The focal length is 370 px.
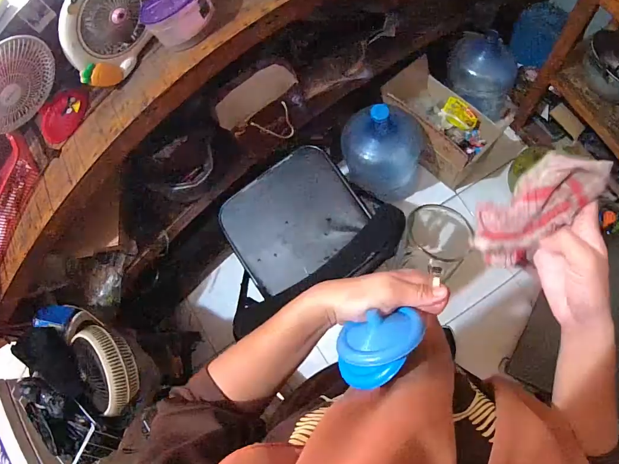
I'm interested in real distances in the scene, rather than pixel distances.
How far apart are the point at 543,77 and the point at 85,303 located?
5.929 ft

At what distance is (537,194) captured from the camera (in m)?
0.25

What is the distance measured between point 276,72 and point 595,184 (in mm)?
1406

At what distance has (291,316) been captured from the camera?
0.34 meters

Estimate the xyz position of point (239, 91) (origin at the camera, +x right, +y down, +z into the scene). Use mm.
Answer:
(-305, -577, 1416)

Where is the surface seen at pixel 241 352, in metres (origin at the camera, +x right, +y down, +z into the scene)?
(-0.072, 0.118, 0.349)

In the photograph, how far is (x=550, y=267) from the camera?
257mm

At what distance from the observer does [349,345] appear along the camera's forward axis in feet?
1.02

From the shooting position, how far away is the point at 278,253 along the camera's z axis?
1.08m

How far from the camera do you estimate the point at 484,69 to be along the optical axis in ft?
4.09

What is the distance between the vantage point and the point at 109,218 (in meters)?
1.00

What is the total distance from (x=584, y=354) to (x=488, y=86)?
1.39m

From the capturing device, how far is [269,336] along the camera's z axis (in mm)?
340

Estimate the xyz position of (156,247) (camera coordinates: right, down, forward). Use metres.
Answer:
(-0.511, 0.037, 1.139)

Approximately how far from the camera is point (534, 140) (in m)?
1.33
